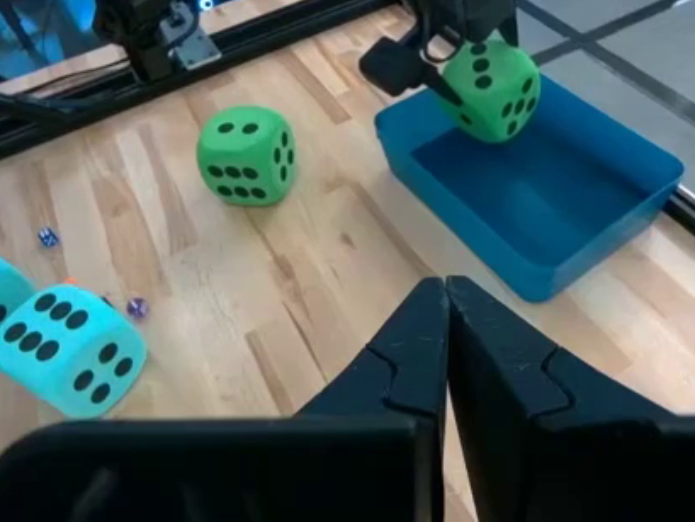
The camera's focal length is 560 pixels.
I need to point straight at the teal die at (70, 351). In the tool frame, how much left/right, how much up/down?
Left 0.258 m, down 0.186 m.
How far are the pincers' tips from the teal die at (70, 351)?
0.405 m.
